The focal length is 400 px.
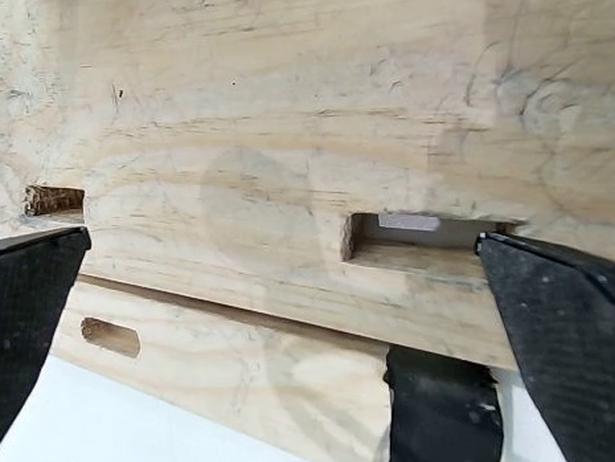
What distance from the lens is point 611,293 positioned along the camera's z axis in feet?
0.225

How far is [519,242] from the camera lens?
0.293ft

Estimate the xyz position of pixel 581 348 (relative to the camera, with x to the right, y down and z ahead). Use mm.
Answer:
(48, 21, 73)

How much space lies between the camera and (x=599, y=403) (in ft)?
0.234

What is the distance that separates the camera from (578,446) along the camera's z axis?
7.5 centimetres

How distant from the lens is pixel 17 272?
3.01 inches

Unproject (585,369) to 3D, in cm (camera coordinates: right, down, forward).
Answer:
(4.8, 2.4, 7.3)

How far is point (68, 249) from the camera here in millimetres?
92

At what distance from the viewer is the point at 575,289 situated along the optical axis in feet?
0.239

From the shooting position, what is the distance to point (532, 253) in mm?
82

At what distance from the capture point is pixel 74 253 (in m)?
0.096
